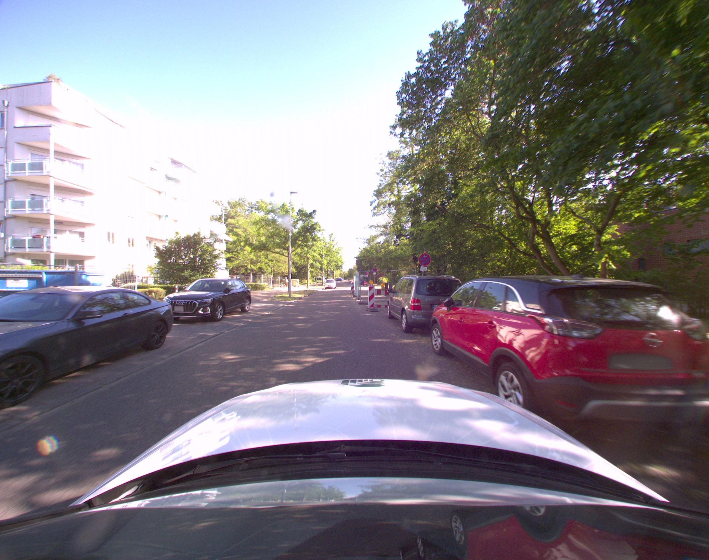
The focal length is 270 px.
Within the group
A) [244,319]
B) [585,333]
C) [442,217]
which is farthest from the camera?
[442,217]

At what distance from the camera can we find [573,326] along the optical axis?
241 cm

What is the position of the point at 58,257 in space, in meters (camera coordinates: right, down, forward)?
(-24.33, -1.69, 21.43)

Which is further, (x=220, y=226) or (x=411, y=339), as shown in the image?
(x=220, y=226)

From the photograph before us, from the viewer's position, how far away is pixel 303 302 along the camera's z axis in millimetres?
18248

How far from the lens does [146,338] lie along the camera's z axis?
5696 mm

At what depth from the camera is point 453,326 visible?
14.5 feet

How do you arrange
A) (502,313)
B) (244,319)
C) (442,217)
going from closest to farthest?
(502,313) → (244,319) → (442,217)

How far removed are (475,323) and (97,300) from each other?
797cm

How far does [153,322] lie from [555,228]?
52.9 ft

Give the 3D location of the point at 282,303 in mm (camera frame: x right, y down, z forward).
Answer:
(-4997, 1616, 17282)

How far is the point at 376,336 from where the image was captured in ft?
23.2

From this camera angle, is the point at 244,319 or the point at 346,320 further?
the point at 244,319

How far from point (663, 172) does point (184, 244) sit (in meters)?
23.4

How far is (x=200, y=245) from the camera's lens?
19894 mm

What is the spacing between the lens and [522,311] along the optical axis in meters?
2.81

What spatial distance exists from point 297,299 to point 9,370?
17273 mm

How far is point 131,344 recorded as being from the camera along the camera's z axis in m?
5.31

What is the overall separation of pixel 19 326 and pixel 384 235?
2816 cm

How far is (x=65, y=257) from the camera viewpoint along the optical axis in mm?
21733

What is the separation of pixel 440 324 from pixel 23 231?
31505 millimetres

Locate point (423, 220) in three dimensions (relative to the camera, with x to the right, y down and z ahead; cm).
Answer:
(461, -408, 1898)
